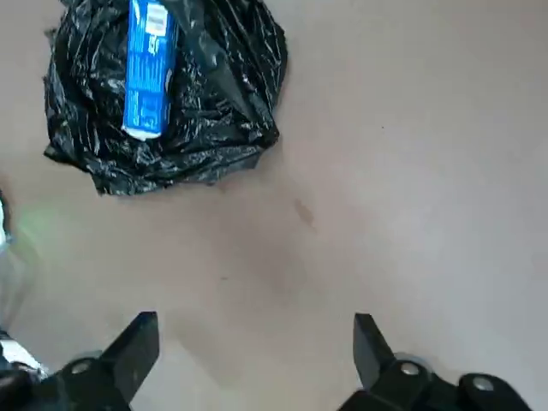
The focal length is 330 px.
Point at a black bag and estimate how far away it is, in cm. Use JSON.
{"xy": [204, 128], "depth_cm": 53.3}
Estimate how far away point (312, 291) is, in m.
0.647
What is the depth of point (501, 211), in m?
0.567
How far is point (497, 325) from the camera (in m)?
0.652
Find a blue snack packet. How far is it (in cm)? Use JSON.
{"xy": [152, 27], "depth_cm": 44.1}
